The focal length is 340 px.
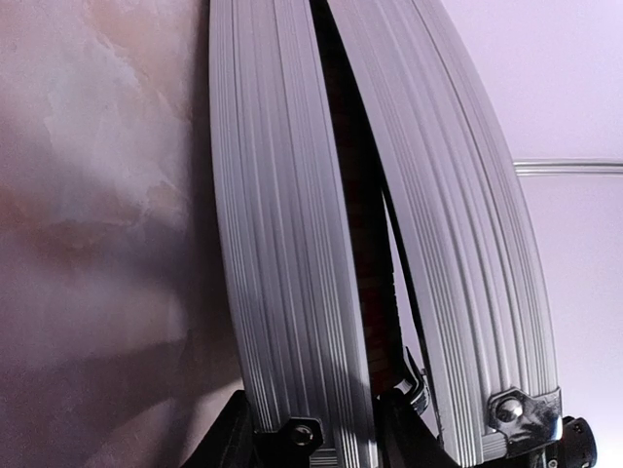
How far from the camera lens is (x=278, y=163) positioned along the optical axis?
0.260ft

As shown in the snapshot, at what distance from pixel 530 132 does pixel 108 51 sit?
70.6 cm

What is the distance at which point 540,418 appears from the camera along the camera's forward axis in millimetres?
62

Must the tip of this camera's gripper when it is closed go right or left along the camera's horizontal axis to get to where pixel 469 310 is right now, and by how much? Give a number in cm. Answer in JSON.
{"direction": "right", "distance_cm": 3.3}

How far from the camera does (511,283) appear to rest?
0.221ft

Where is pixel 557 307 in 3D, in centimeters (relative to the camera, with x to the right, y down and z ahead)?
(50.7, 15.1, 57.7)

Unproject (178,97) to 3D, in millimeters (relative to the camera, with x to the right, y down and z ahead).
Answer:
(-40, -41, 92)

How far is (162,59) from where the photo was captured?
8.3 cm

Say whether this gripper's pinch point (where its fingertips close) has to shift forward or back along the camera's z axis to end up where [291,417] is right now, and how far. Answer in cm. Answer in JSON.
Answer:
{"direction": "back", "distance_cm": 2.3}

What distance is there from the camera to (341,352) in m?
0.073

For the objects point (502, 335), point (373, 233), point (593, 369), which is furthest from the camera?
point (593, 369)

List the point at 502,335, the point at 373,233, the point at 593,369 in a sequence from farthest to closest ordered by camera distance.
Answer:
the point at 593,369 → the point at 373,233 → the point at 502,335

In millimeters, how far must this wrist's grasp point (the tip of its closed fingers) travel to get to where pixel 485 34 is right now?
468

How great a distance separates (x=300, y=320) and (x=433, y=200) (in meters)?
0.039

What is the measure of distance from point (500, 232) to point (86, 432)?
0.322 feet

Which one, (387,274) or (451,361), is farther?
(387,274)

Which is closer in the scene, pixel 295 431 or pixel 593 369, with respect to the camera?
pixel 295 431

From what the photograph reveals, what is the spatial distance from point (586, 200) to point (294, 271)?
846 mm

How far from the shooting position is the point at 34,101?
0.147 ft

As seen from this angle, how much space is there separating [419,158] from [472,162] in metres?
0.013

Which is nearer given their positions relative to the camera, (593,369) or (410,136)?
(410,136)

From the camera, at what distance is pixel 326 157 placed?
7.7cm

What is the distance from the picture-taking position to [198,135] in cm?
10.3

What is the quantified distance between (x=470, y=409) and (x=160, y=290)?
8.1cm

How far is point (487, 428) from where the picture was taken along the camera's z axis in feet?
0.211

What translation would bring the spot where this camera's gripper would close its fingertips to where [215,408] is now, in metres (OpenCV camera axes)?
(-0.034, 0.007, 0.008)

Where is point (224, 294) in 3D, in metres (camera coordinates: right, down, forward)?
(-0.031, 0.021, 0.116)
